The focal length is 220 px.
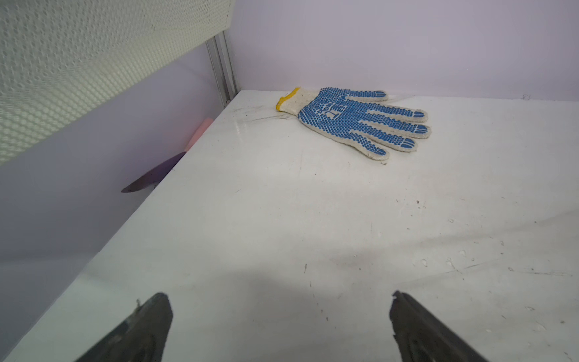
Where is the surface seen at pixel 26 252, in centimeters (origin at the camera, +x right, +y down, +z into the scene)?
(-24.8, 6.3, 20.5)

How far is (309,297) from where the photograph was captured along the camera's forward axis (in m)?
0.177

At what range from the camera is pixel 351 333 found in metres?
0.159

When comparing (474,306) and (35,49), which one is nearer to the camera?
(35,49)

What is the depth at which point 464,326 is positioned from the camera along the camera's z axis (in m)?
0.156

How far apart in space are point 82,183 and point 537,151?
1.686ft

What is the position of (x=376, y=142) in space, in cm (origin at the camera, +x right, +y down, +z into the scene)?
(11.4, -4.8, 29.6)

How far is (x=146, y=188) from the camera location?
0.959 feet

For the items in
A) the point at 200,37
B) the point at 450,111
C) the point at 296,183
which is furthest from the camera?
the point at 450,111

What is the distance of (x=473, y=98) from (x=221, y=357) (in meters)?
0.450

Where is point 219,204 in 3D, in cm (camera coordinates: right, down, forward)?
(-7.9, 2.5, 25.0)

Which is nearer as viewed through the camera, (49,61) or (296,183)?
(49,61)

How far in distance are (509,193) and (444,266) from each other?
0.115m

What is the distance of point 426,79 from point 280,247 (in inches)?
14.14

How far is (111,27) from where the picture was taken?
4.45 inches

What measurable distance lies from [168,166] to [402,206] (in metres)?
0.294

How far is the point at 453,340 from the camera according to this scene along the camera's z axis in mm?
70

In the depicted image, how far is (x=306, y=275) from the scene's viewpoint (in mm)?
188

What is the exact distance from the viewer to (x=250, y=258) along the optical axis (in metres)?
0.204

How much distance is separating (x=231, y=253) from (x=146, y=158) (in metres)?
0.202

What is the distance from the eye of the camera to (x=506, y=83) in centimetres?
34.6

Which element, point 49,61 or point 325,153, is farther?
point 325,153

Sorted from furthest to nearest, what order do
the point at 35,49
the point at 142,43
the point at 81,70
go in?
the point at 142,43 → the point at 81,70 → the point at 35,49
